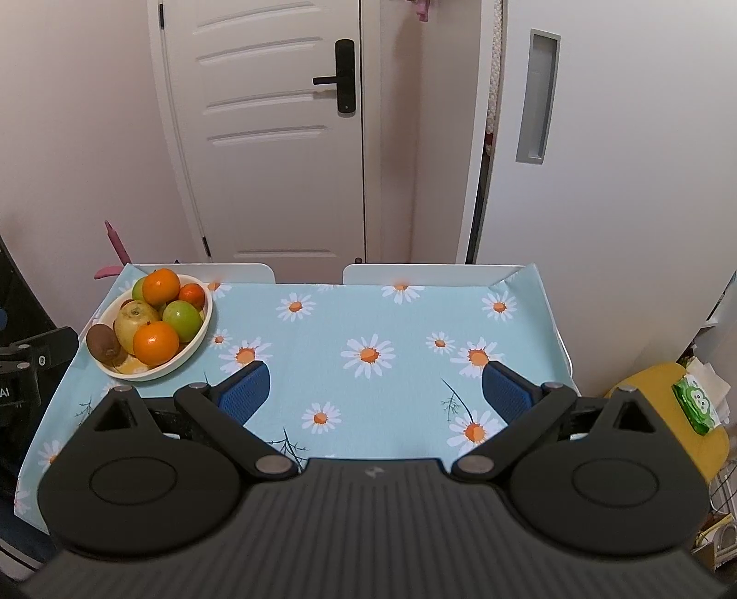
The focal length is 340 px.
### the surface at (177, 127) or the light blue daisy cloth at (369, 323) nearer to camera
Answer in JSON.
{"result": "light blue daisy cloth at (369, 323)"}

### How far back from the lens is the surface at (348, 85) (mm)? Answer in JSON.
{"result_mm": 1057}

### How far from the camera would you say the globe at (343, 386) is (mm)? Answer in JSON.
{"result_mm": null}

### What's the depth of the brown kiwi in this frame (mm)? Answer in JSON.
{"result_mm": 335}

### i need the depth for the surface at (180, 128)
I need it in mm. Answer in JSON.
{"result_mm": 1150}

